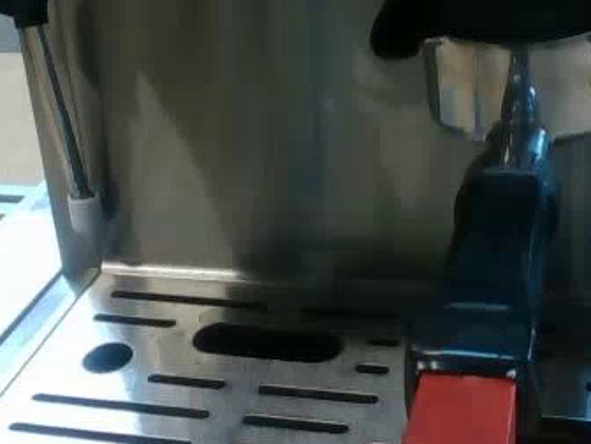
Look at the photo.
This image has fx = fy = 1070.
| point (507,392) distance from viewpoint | 204 millimetres |
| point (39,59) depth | 402 millimetres |
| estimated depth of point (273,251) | 424 millimetres |
